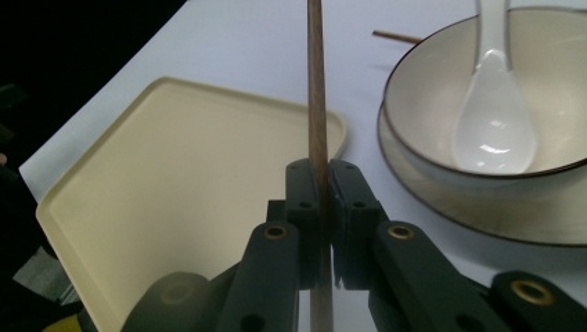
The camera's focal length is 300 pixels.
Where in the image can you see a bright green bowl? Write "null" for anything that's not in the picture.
null
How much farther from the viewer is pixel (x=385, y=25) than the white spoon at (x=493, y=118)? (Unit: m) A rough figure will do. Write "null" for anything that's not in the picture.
around 0.15 m
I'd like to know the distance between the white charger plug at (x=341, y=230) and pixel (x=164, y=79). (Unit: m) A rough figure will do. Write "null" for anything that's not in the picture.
null
